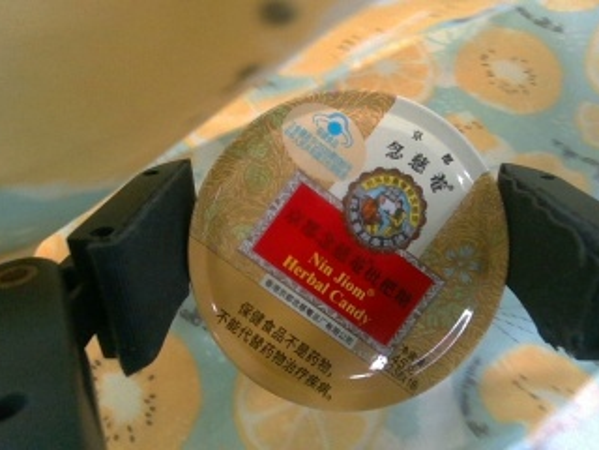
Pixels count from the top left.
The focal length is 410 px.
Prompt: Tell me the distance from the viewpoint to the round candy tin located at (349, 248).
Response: It's 77 millimetres away.

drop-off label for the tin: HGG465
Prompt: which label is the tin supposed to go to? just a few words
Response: label HGG465

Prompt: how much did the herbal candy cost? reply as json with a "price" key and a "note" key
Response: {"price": null, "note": "can't tell the price from the photo"}

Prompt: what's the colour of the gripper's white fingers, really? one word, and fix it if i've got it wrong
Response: black

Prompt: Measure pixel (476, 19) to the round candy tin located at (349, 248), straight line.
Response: I get 166 millimetres.

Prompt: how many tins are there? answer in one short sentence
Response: there is one tin.

